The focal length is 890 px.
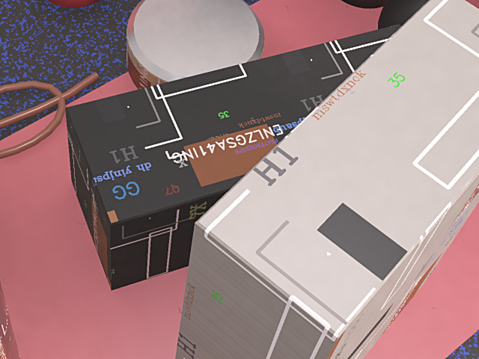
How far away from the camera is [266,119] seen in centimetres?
46.5

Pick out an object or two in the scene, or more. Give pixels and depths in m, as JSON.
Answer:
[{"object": "can", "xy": [189, 39], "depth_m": 0.539}]

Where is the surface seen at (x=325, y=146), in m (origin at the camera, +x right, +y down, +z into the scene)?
(0.030, -0.011, 0.312)

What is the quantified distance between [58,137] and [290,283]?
286 millimetres

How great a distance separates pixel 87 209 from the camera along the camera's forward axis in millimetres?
481

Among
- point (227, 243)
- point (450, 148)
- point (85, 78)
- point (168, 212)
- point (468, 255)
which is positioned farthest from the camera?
point (85, 78)

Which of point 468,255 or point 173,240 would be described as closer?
point 173,240

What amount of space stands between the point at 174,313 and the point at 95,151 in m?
0.101

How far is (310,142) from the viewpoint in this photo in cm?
31.2

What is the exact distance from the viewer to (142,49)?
1.740 feet

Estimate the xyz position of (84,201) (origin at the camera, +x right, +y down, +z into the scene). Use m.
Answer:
(-0.085, 0.012, 0.486)

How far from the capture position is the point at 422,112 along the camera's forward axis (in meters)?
0.325

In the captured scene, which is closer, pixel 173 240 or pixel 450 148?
pixel 450 148

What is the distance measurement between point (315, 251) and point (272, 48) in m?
0.320

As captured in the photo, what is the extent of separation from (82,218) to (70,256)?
24 millimetres

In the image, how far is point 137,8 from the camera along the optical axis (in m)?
0.549

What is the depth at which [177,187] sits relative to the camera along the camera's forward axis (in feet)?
1.431

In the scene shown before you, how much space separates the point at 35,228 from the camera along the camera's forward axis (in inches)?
19.60
